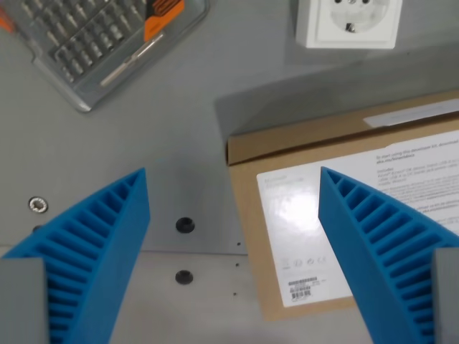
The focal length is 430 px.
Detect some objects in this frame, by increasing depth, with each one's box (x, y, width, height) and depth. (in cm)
- white power socket: [296, 0, 106, 49], 29.0 cm
- brown cardboard box: [227, 91, 232, 229], 32.5 cm
- screwdriver bit set: [0, 0, 209, 112], 32.6 cm

